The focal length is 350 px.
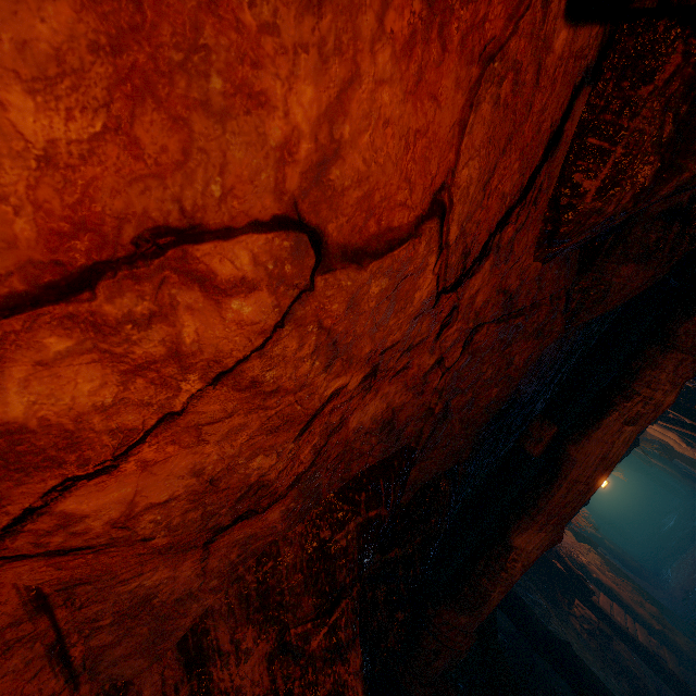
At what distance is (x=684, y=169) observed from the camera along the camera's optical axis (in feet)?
5.70

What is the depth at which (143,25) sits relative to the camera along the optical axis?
559mm

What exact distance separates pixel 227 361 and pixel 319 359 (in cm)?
33

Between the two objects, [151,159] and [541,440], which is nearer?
[151,159]

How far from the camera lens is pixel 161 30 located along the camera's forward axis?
57cm

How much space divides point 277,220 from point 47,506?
92 cm

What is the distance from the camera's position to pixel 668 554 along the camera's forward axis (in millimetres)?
16922

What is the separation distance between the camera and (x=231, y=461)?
1.25 metres

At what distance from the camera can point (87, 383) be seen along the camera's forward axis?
0.78m

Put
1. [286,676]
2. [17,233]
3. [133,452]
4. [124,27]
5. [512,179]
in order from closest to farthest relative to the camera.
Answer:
1. [124,27]
2. [17,233]
3. [133,452]
4. [512,179]
5. [286,676]

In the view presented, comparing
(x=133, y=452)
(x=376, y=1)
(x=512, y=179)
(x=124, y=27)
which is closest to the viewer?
(x=124, y=27)

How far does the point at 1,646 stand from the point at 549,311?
3148 millimetres

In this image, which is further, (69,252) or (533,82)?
(533,82)

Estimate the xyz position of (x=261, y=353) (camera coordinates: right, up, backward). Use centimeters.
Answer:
(-25, -2, -100)

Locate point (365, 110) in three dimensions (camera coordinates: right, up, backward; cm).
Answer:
(4, 57, -83)

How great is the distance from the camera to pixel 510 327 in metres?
2.31

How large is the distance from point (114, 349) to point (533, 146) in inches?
66.4

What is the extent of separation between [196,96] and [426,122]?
2.07 feet

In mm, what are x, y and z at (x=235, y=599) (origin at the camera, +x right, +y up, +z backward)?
(-596, -1334, -1844)

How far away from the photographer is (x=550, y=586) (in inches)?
292

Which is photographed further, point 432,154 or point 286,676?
point 286,676

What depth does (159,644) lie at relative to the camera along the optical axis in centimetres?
168

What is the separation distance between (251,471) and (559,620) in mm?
7722
